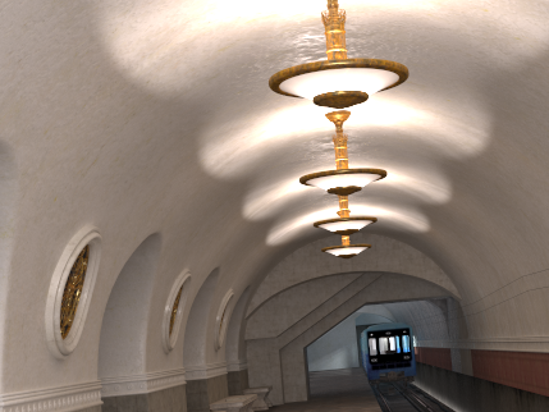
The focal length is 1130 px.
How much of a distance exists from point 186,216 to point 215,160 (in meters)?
1.43

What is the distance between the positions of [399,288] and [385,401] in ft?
47.9

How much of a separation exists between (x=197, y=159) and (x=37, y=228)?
357cm

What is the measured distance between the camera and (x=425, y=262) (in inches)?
1067

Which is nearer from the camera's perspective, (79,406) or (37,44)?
(37,44)

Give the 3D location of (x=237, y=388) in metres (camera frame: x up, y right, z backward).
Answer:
(-4.24, -0.85, -26.49)

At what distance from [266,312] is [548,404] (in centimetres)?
1147

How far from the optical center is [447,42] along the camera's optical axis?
9710 millimetres

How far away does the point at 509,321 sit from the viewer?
20.2 metres

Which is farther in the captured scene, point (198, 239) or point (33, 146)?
point (198, 239)

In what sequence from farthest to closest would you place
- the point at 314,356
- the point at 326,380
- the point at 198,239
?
the point at 314,356, the point at 326,380, the point at 198,239

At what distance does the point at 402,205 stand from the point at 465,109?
9032mm

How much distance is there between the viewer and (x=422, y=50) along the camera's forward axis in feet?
33.2

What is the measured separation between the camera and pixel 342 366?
212 feet

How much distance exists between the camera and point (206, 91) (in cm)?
1032

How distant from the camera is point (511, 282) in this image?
61.4 ft

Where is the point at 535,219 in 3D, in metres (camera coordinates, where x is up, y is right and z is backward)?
(-0.17, 3.32, -14.23)

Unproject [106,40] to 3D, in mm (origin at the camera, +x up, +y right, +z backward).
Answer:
(1092, -1096, -7749)

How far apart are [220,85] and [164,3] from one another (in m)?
2.59

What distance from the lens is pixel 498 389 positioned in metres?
23.7

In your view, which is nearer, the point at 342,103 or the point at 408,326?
the point at 342,103

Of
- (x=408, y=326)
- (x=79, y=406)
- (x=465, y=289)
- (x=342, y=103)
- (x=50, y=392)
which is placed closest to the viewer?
(x=342, y=103)

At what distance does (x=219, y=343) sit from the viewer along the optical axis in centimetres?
2233
